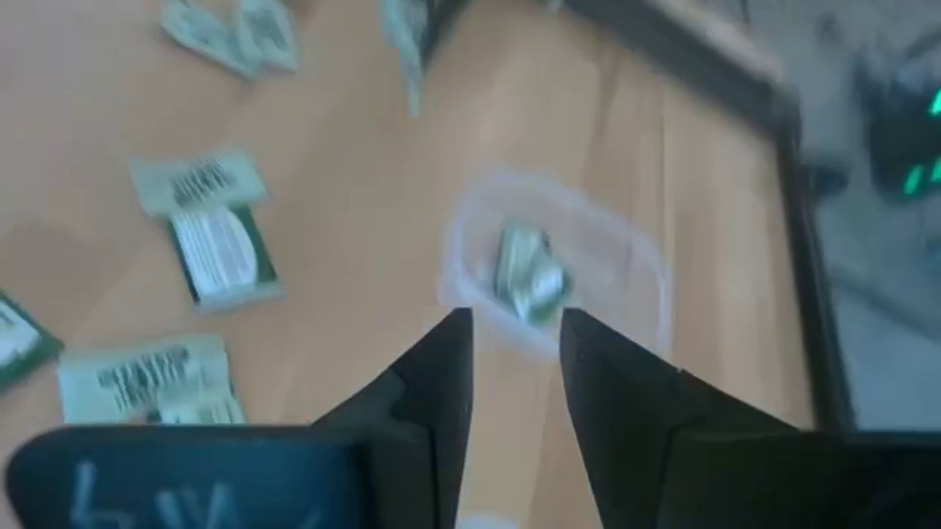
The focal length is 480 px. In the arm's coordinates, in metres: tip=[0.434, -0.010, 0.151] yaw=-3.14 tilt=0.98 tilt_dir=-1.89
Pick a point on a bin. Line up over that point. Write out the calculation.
Bin: at (615, 276)
Going straight down, the gripper lands at: (353, 456)
Error right in the picture ≈ 0.173 m
Error up in the picture ≈ 0.136 m
Picture right, in the arm's axes = (cos(yaw), sin(yaw)) = (cos(-3.14), sin(-3.14)) = (-1.000, -0.002)
Picture up, in the arm's axes = (-sin(yaw), cos(yaw)) = (0.002, -1.000)
Move = error right · picture right + error up · picture up = 0.173 · (-1.000, -0.002) + 0.136 · (0.002, -1.000) = (-0.173, -0.136) m
Target = tip + move = (0.434, -0.010) + (-0.173, -0.136) = (0.261, -0.146) m
Distance to move = √((-0.173)² + (-0.136)²) = 0.220 m
Already lined up (within 0.02 m)? 0.220 ≥ 0.02, so no
